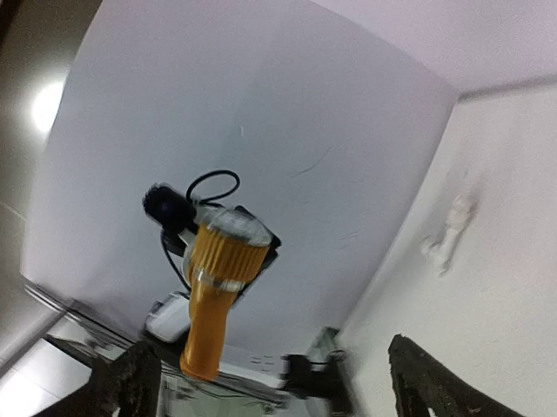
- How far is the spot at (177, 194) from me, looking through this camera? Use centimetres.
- The distance from the camera to the spot at (177, 194) is 29.2cm.
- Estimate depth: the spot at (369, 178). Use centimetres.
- Seen from the camera, the spot at (369, 178) lies at a depth of 68.6cm.
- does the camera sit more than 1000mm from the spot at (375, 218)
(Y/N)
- N
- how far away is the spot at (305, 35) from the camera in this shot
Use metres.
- The estimated depth of the spot at (305, 35) from the camera is 0.619m.
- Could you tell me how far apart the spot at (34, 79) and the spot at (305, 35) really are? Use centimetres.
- The distance separating the spot at (34, 79) and the spot at (305, 35) is roughly 121.6cm.
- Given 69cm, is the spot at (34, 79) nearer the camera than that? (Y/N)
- N
